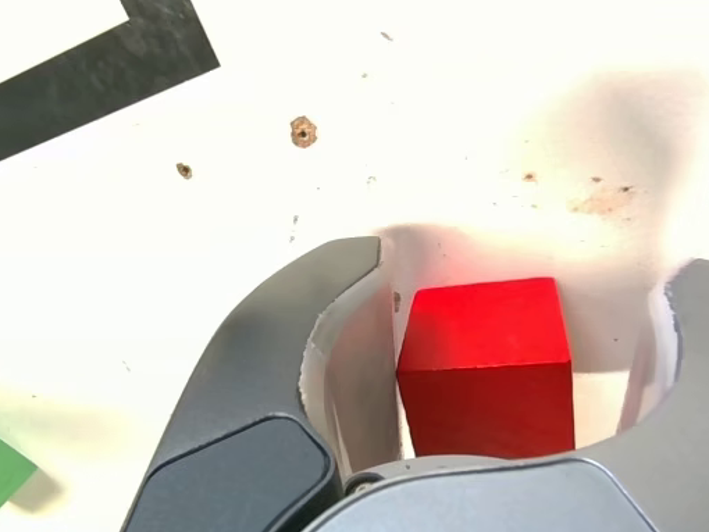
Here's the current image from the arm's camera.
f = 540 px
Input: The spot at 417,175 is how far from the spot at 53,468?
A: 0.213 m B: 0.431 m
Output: A: 0.213 m
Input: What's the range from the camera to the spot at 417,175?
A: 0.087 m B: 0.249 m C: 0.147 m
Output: C: 0.147 m
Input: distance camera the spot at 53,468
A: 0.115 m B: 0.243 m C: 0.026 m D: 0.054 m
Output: B: 0.243 m
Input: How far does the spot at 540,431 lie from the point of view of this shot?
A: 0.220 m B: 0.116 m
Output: B: 0.116 m
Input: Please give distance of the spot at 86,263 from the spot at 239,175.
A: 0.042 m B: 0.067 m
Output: B: 0.067 m
